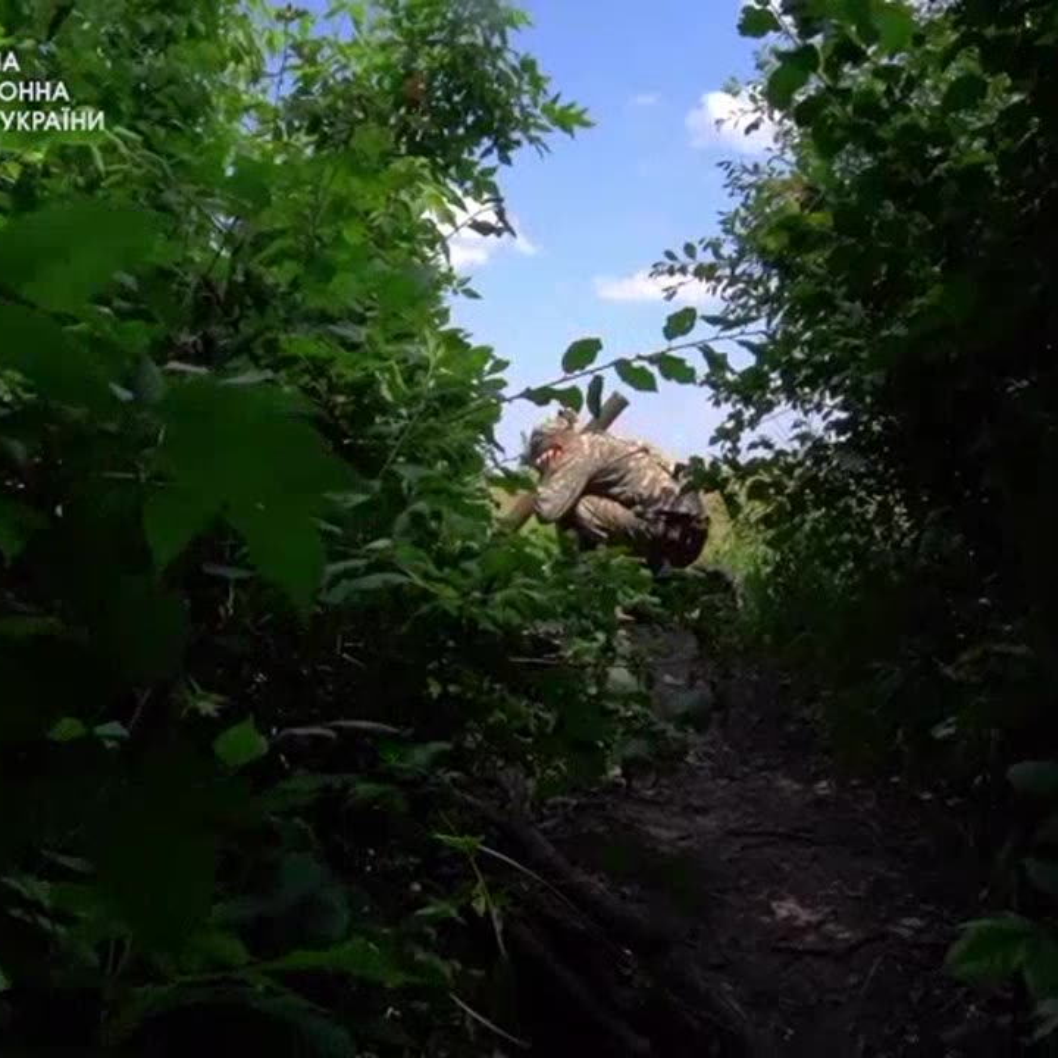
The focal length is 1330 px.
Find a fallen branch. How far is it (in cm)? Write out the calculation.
Position in the image: (337, 729)
Edges: (276, 733), (404, 731)
Span in the image = √((404 - 276)² + (733 - 731)²) = 128 px
Real span ≈ 33.3 cm
Distance = focal length · real span / span in the image = 1330 · 33.3 / 128 = 346.0 cm
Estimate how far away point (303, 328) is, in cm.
356.0
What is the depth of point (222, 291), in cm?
352.7
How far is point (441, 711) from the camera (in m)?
3.94
